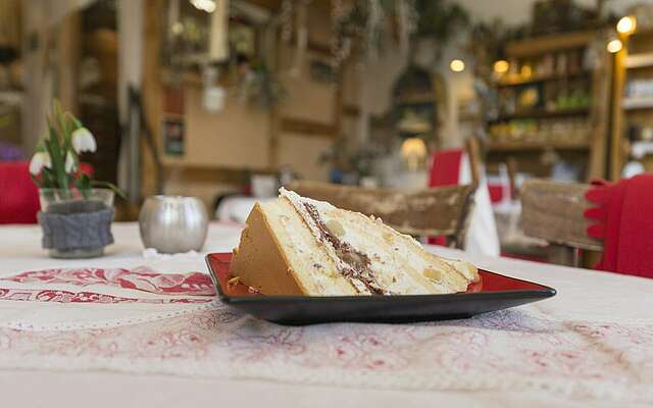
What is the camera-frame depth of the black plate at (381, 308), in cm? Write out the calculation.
Edges: (210, 275), (555, 295)
Real span parallel to the image plane ~ 31.3 cm
Span in pixels = sqrt((555 - 210)**2 + (295 - 275)**2) = 346 px
Focal length ~ 510 px
Depth = focal length * real span / span in pixels = 510 * 31.3 / 346 = 46.1 cm
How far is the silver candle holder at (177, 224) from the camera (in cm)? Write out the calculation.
Edges: (138, 224), (208, 224)
Real span parallel to the image plane ~ 13.5 cm
Span in pixels = 208 - 138 = 70 px
Depth = focal length * real span / span in pixels = 510 * 13.5 / 70 = 98.4 cm
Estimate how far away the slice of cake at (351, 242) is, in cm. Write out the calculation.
Edges: (246, 221), (467, 290)
Real span parallel to the image plane ~ 25.0 cm
Span in pixels = sqrt((467 - 246)**2 + (290 - 221)**2) = 232 px
Depth = focal length * real span / span in pixels = 510 * 25.0 / 232 = 55.0 cm
